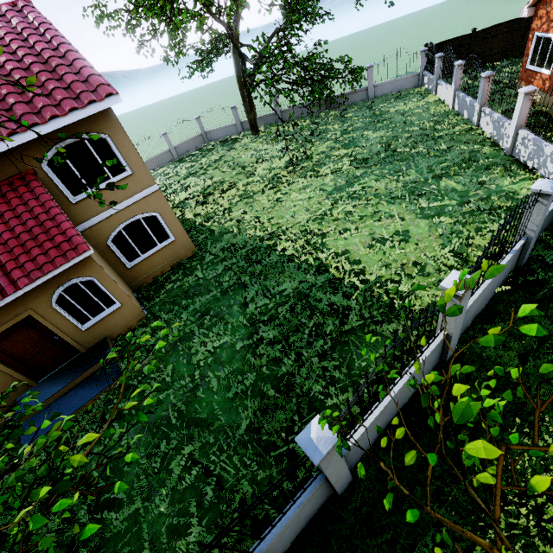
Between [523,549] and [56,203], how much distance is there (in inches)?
507

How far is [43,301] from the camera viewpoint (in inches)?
320

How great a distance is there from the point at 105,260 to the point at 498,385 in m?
12.6

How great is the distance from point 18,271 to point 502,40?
30.1 metres

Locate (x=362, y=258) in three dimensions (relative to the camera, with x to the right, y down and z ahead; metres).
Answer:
(3.03, -0.62, 9.73)

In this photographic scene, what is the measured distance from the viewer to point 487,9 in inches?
1500

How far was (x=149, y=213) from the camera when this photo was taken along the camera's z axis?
430 inches

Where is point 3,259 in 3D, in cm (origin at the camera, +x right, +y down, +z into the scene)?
(-743, -46, 752)

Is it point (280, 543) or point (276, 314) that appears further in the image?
point (276, 314)

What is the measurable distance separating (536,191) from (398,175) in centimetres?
708

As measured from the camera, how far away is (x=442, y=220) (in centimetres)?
977

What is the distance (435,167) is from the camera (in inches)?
484

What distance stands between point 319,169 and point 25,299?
45.4ft

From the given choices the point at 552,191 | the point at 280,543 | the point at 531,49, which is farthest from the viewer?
the point at 531,49

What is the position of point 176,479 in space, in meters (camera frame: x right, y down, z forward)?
(-2.18, 4.44, 6.04)

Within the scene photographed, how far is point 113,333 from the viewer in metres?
9.82

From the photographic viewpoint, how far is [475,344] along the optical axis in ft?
21.7

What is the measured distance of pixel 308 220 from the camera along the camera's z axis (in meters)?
12.2

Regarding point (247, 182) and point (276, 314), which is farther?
point (247, 182)

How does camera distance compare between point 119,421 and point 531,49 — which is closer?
point 119,421

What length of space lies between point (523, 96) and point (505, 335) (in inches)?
373

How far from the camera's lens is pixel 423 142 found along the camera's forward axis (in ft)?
47.3

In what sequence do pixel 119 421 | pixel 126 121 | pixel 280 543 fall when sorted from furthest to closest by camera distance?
1. pixel 126 121
2. pixel 119 421
3. pixel 280 543
